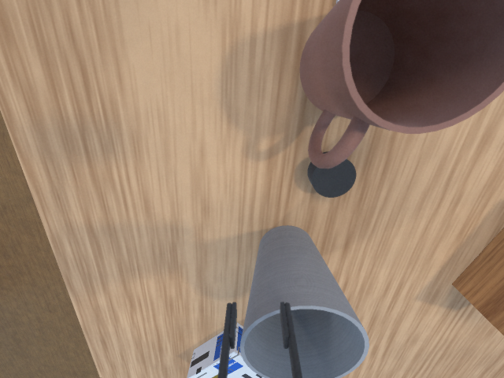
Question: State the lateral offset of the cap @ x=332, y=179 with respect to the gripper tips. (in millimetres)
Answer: right 69 mm

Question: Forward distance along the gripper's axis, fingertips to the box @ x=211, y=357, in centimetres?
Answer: 9.7 cm

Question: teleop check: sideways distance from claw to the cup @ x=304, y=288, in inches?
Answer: right 1.3 in

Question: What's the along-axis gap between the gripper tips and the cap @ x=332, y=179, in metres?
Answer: 0.103 m

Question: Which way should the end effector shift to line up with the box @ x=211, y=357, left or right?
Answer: left

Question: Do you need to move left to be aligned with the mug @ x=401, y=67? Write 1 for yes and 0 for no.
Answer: 0

